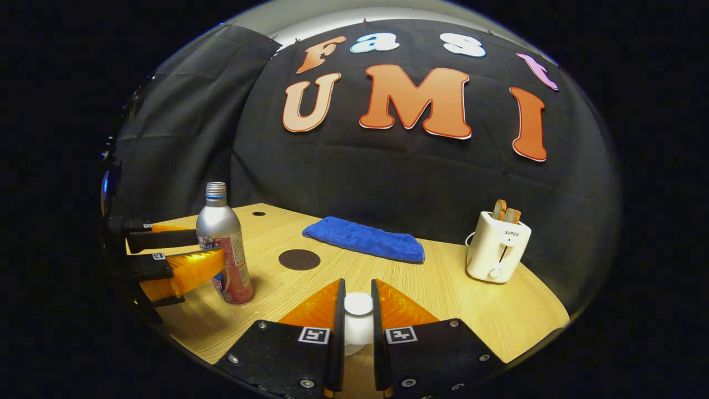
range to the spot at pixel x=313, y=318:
8.4 centimetres.
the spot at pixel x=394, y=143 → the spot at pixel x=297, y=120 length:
42.7 centimetres.
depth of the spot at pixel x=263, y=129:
73.0 centimetres.
